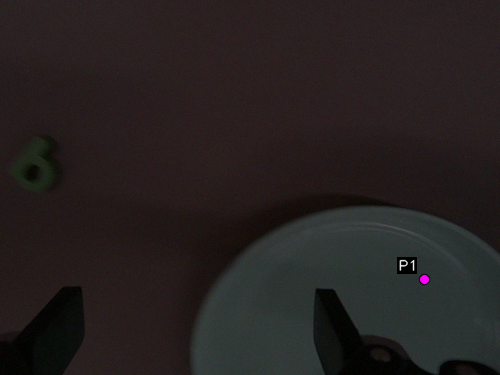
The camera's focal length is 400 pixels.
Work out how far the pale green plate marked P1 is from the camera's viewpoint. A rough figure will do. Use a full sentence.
The distance between the lens and the pale green plate marked P1 is 240mm.
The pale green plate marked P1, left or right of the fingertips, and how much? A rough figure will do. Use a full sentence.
Seen from the wrist camera, the pale green plate marked P1 is offset from the fingertips by 133mm right.
